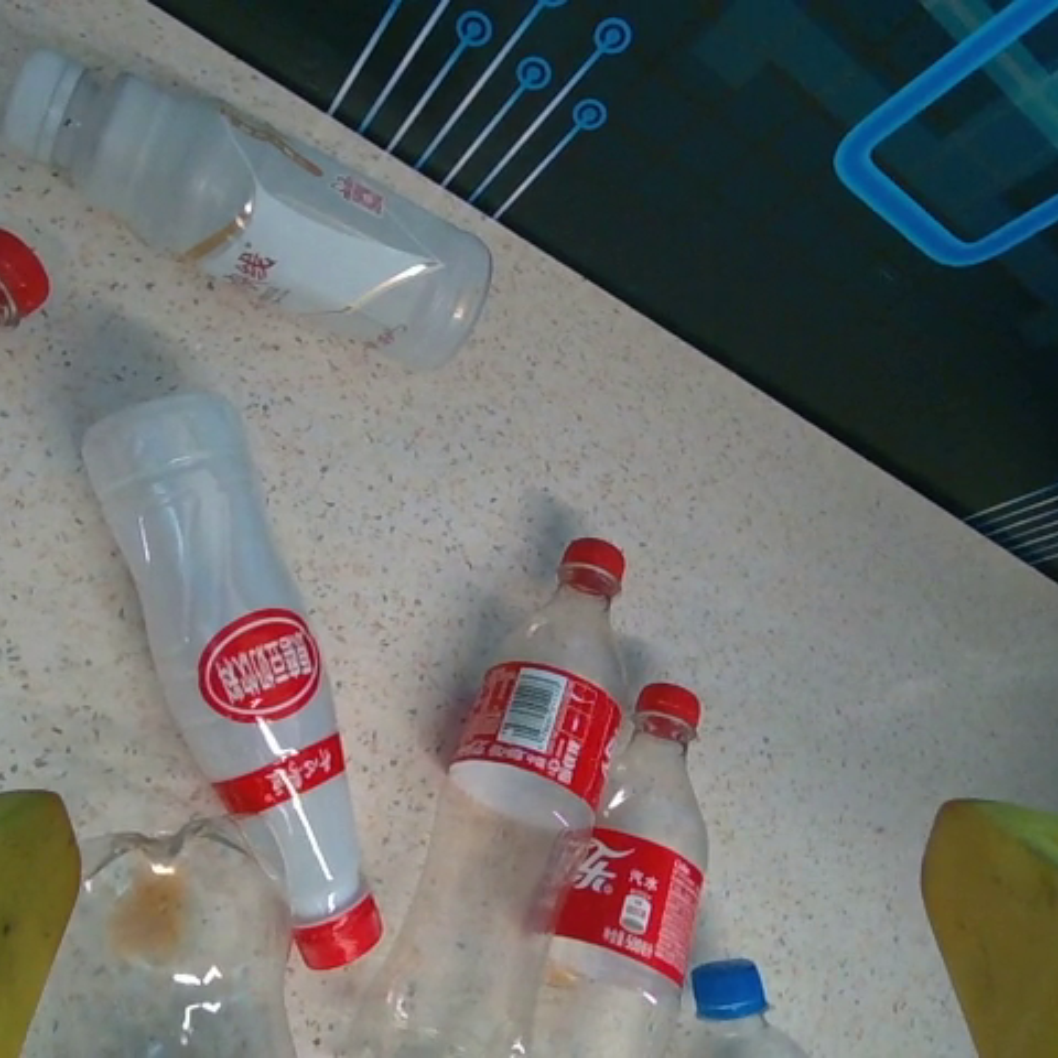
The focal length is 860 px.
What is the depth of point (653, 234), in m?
0.510
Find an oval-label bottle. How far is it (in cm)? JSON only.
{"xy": [254, 664], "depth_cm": 28.1}
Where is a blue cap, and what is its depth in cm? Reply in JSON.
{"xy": [728, 984], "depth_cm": 36.8}
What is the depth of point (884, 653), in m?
0.591
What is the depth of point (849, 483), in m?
0.637
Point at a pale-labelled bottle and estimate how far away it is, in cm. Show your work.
Pixel: (254, 210)
Edges: (12, 86), (477, 319)
Size in pixels = sqrt((477 - 12)^2 + (319 - 86)^2) = 520 px
Real size ≈ 19.7 cm
Distance from the camera = focal length * real size / size in pixels = 860 * 19.7 / 520 = 32.6 cm
